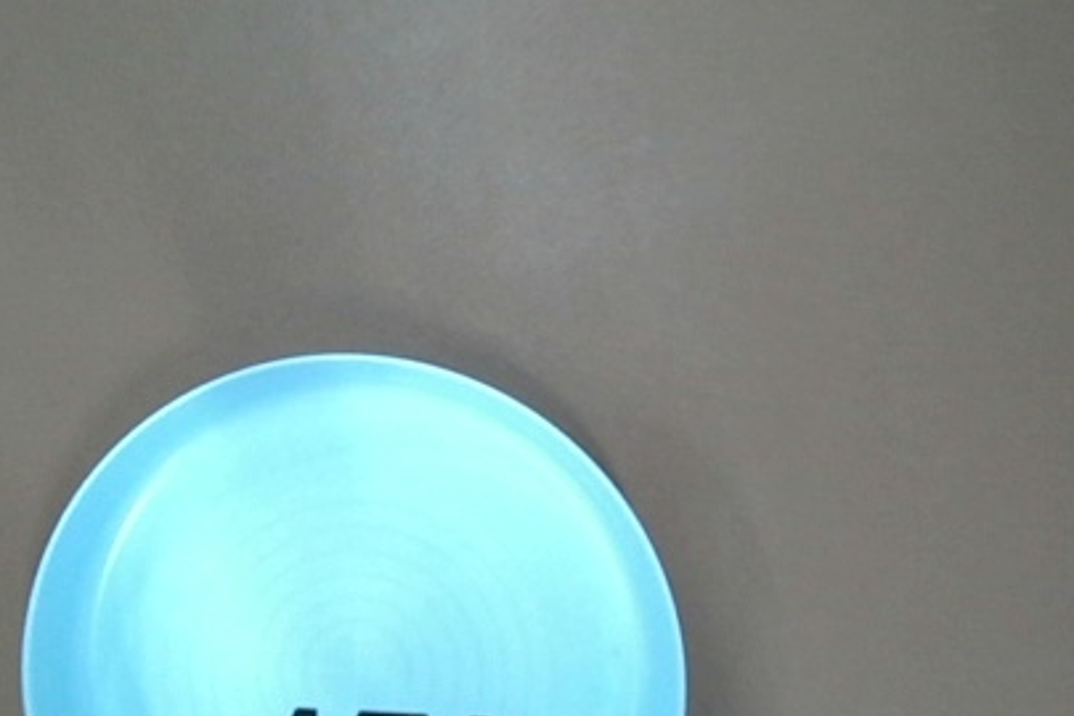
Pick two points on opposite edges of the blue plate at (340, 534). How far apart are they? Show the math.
Actual span ≈ 18.2 cm
Edge pixels: (27, 621), (674, 621)
Apparent span = 674 - 27 = 647 px
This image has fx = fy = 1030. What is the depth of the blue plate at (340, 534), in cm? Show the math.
Distance = focal length · actual span / apparent span = 1030 · 18.2 / 647 = 29.0 cm
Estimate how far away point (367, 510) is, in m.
0.296
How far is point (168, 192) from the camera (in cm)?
29.5
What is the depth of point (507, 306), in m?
0.293
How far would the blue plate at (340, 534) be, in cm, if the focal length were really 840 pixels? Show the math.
Distance = focal length · actual span / apparent span = 840 · 18.2 / 647 = 23.6 cm
